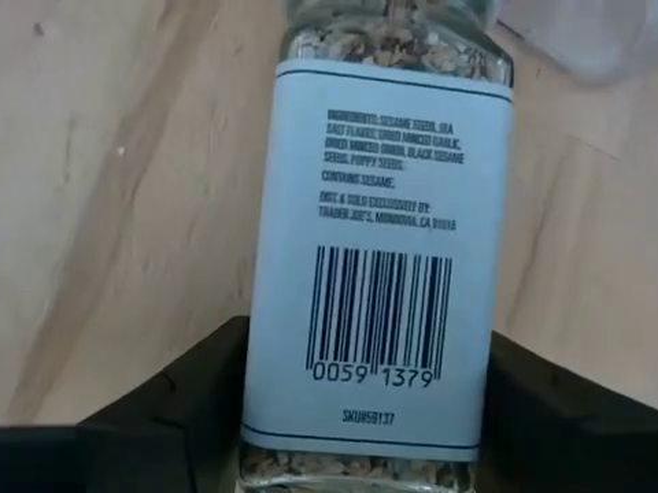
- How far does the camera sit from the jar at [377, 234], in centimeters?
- 7.6 cm
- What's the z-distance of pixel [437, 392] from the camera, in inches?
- 3.0 in
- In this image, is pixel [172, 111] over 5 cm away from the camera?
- yes
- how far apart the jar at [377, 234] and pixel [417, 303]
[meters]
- 0.013 m
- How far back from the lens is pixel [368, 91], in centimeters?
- 7.6 cm
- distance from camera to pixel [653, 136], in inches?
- 5.8 in
